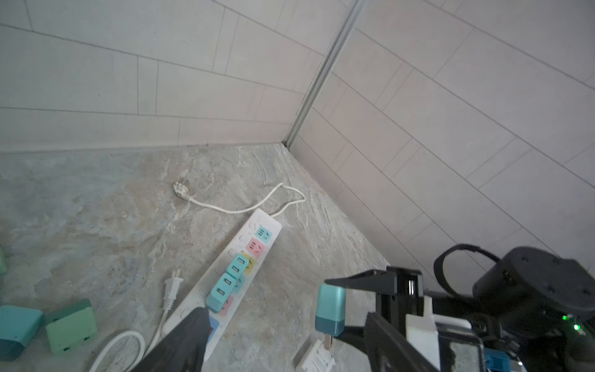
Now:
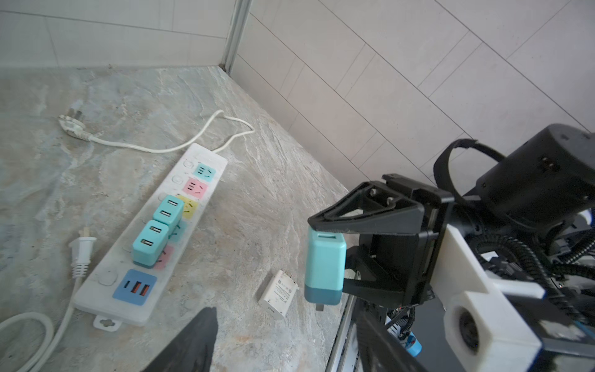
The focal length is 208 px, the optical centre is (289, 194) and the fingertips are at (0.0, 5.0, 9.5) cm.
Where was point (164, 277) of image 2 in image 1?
[224, 324]
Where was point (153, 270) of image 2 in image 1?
[218, 315]
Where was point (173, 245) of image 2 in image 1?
[233, 296]
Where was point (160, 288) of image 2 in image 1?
[220, 333]
